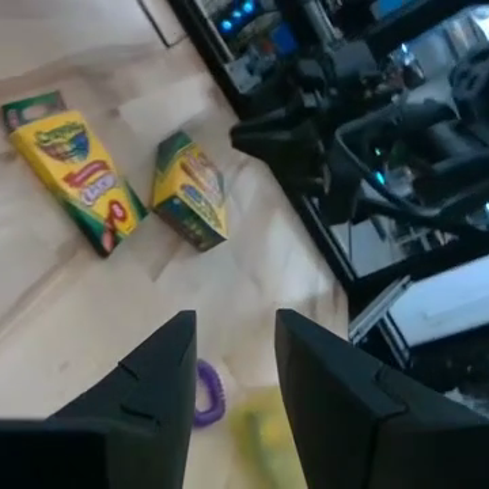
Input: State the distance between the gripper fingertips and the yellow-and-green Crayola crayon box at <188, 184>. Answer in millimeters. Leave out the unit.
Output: 291
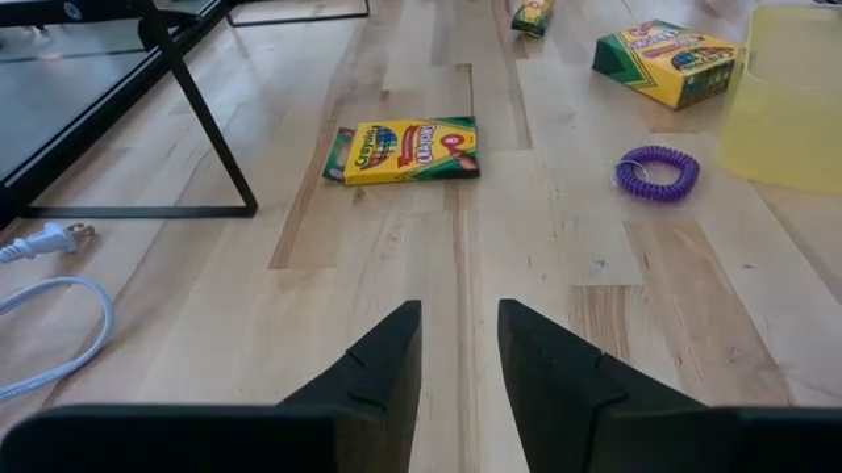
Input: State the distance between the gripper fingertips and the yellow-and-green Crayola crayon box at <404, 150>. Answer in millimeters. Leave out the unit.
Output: 229
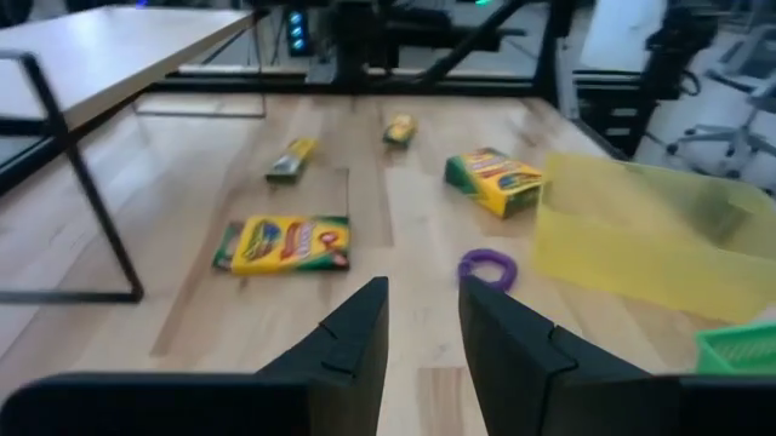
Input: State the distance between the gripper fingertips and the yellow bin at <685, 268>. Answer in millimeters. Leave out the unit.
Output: 274
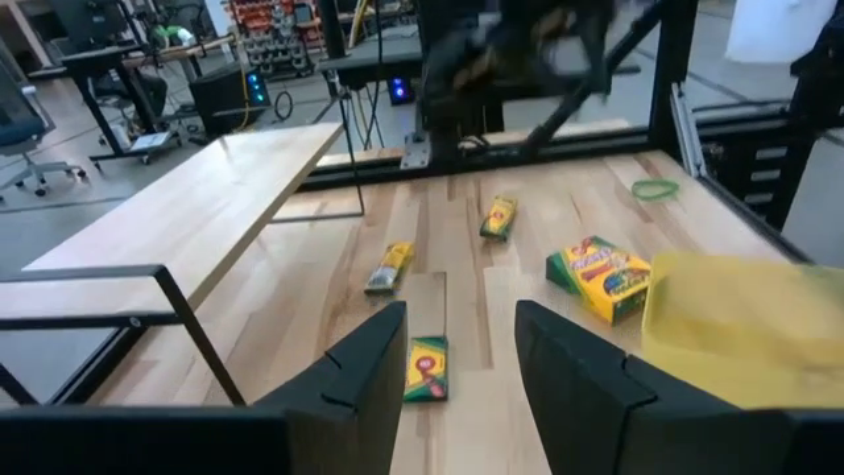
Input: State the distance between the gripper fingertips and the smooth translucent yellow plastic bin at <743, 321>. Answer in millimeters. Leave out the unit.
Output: 391
